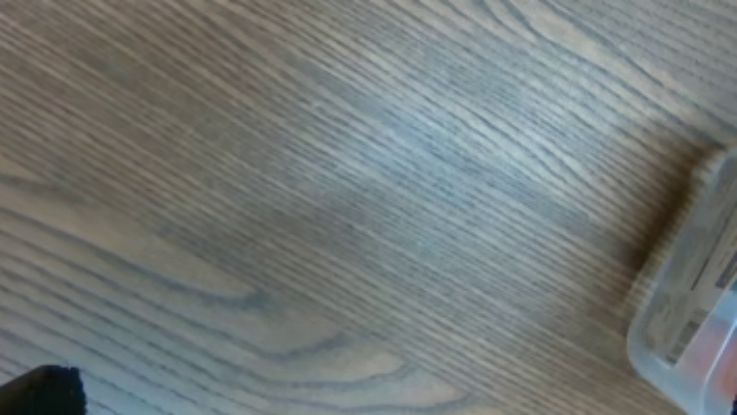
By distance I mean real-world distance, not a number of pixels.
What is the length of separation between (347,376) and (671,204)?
0.159 meters

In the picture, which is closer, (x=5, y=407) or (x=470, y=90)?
(x=5, y=407)

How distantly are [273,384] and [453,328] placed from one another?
3.07 inches

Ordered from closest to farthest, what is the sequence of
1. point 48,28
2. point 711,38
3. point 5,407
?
point 5,407
point 48,28
point 711,38

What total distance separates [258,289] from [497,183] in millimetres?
108

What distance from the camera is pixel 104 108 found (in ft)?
0.868

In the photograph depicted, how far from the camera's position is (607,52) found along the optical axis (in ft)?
0.919

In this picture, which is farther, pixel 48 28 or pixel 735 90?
pixel 735 90

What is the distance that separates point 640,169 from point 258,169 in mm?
163

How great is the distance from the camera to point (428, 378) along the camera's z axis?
289 millimetres

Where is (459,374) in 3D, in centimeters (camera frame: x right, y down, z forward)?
(3.9, 7.1, 29.0)

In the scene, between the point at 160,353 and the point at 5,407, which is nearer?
the point at 5,407

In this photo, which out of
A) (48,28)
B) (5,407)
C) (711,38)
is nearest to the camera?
(5,407)

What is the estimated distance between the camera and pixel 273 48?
268mm

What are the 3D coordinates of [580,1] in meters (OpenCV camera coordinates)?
(0.090, -0.088, 0.277)

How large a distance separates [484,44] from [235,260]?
0.135 meters

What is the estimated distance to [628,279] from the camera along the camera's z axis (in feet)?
0.960

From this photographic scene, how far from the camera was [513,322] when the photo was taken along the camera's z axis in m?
0.290

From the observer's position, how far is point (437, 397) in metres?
0.290

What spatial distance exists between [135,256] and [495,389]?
15.9 cm

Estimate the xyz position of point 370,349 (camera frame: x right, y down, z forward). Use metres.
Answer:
(0.001, 0.059, 0.285)

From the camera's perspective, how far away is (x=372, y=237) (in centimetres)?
28.0

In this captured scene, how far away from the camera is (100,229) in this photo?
270 millimetres
